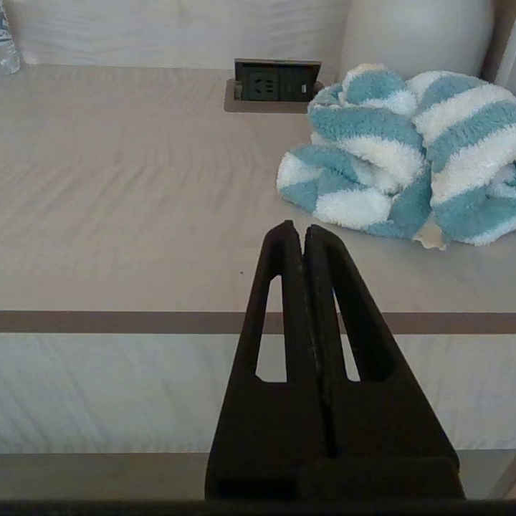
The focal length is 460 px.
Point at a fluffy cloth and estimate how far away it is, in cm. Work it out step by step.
Position in the image: (428, 165)
Opposite edges: (405, 238), (443, 71)
Size in pixels = √((443 − 405)² + (238 − 71)²) = 171 px
Actual size ≈ 13.7 cm
Distance = focal length × actual size ÷ size in pixels = 460 × 13.7 ÷ 171 = 36.9 cm
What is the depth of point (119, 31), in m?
0.69
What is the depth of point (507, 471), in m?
0.45
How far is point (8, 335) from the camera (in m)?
0.30
